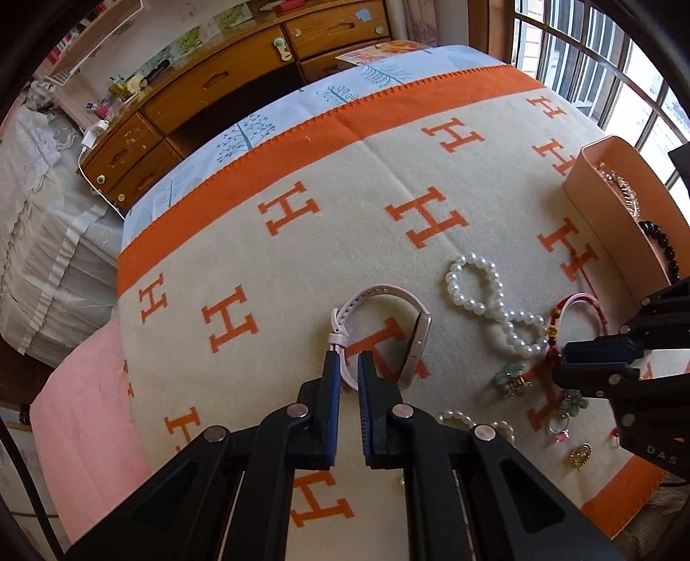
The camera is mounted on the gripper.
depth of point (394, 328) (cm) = 16.6
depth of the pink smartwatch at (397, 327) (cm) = 16.6
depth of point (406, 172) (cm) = 20.2
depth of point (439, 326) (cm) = 15.9
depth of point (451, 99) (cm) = 22.5
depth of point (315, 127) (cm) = 25.0
